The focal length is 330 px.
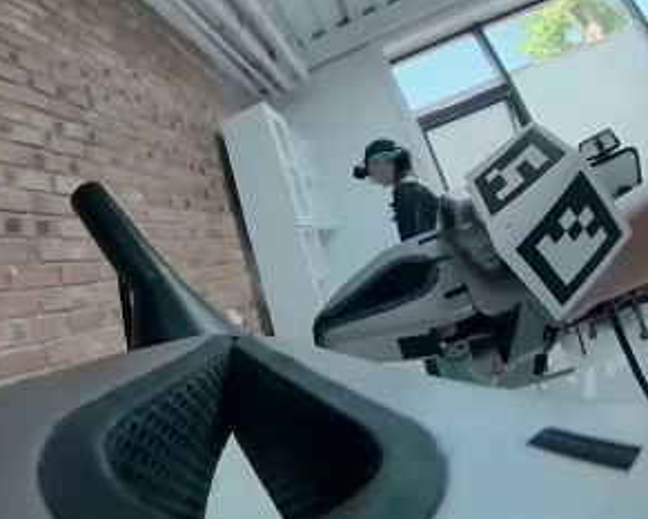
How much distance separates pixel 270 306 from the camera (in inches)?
63.17

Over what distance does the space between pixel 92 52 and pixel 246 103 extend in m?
1.601

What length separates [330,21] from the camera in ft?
8.241

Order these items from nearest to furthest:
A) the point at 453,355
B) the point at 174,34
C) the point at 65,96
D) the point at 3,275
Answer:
the point at 453,355 < the point at 3,275 < the point at 65,96 < the point at 174,34

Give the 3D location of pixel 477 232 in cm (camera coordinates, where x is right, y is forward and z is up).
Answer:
(9.6, 21.3, 1.4)

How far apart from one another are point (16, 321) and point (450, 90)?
333.7 centimetres

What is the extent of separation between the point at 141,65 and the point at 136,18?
1.025ft

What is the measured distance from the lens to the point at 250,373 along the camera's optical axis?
0.104 m

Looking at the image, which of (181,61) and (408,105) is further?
(408,105)

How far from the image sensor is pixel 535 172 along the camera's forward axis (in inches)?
6.81

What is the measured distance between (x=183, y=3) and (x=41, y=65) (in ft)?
3.517

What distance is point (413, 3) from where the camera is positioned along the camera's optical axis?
2457 mm

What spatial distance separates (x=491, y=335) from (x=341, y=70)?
9.780ft

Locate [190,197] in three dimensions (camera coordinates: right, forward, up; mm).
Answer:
(-534, 1268, 241)

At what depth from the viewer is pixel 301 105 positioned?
9.000 feet

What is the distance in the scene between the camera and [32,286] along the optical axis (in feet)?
1.835

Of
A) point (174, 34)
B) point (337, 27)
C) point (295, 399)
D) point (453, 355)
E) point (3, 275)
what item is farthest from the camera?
point (337, 27)

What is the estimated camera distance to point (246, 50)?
194.8cm

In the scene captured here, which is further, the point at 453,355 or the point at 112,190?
the point at 112,190

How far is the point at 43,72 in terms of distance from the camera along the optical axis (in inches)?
24.04

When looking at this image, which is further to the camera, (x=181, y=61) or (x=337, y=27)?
(x=337, y=27)

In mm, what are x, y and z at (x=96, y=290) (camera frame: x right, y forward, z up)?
(-562, 739, -106)

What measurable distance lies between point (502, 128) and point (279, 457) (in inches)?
132.14
